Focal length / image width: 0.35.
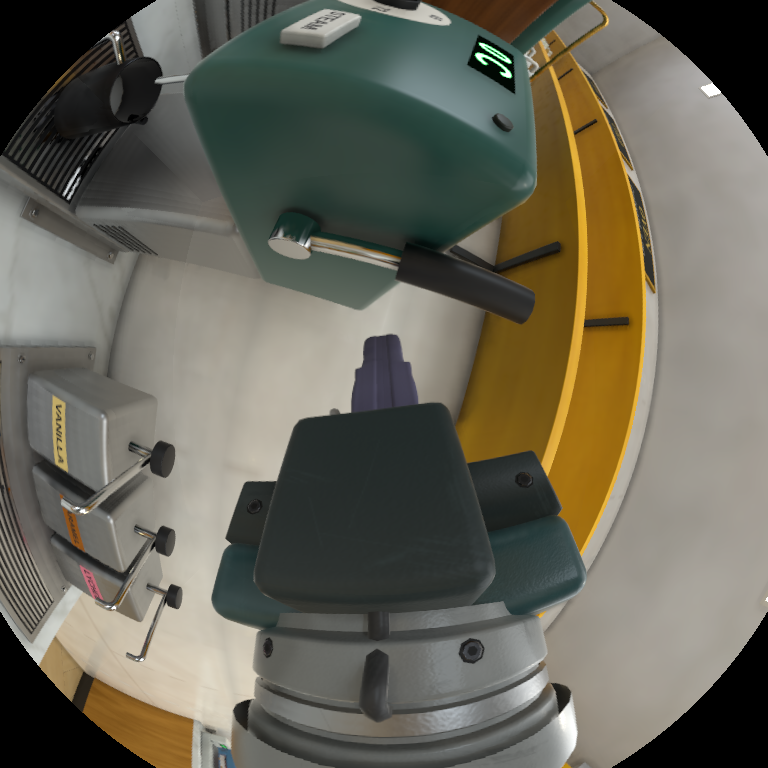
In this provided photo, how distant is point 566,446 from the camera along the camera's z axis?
22.46 inches

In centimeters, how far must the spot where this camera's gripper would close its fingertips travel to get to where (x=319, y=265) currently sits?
12.7

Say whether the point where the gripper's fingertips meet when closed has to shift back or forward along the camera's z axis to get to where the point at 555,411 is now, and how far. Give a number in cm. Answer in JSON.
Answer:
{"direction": "forward", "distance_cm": 15.4}

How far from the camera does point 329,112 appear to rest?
0.061 meters

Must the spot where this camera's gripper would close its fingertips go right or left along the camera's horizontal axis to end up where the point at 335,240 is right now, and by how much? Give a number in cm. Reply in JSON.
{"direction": "left", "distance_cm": 2.9}

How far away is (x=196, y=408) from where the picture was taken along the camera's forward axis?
0.398 m

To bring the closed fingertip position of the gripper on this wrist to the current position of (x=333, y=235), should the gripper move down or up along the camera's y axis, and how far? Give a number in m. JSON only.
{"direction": "up", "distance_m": 0.069}

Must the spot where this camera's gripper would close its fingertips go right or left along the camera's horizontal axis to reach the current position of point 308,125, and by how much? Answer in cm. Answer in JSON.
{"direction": "left", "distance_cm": 2.9}

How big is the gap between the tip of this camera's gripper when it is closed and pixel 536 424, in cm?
30.0

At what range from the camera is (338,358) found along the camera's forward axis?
0.467 meters

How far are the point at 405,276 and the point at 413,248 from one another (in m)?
0.018

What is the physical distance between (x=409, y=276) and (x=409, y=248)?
0.017m

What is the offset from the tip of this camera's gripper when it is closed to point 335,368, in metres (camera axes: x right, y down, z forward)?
(-0.085, -0.004, 0.300)

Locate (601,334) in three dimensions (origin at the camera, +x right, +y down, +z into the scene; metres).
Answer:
(0.567, -0.129, 0.532)

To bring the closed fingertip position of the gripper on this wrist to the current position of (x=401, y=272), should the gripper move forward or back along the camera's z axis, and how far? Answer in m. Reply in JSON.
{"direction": "back", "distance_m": 0.019}

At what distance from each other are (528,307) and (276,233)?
0.162m

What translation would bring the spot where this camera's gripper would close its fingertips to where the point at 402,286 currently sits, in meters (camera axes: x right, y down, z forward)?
(0.036, -0.163, 0.321)

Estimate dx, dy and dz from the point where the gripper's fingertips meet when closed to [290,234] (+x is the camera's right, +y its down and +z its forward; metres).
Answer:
(-0.055, -0.066, -0.030)

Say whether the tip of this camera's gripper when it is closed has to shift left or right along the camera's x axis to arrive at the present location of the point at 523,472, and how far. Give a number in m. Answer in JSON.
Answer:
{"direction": "right", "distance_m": 0.034}

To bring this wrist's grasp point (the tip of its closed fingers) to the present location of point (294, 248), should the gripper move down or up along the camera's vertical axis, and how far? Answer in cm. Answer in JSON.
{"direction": "up", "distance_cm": 6.2}
